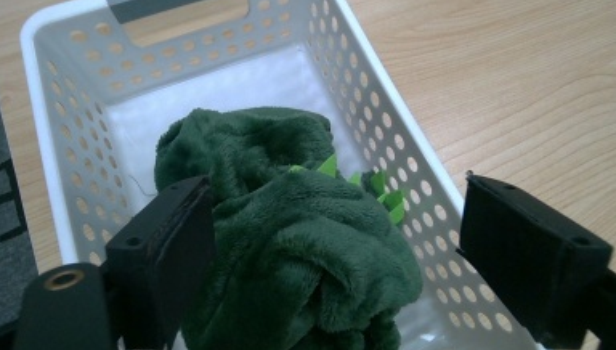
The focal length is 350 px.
**From where the camera sits, does the spot at pixel (52, 153) lie nearer than the spot at pixel (316, 238)? (Y/N)**
N

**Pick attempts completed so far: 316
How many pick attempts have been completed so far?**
316 pick attempts

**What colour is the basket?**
White

**I need the actual distance from the basket located at (82, 105) to the spot at pixel (52, 153), not the on-screen one. A rough figure will do. Spell it out.**
six centimetres

**Tell me the depth offset from the spot at pixel (34, 146) to the spot at pixel (448, 8). A rough figure will do. Spell it out.**
seven centimetres

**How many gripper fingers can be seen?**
Two

**From the camera, how far is the basket located at (82, 105)? A rough figure will do. Spell it out.**
twenty-one centimetres

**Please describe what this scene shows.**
A white plastic basket with holes in its sides sits on a light wood-look surface. Inside it is a soft, fuzzy dark green item with small bright green pointed pieces. Black gripper fingers reach in from the left and right.

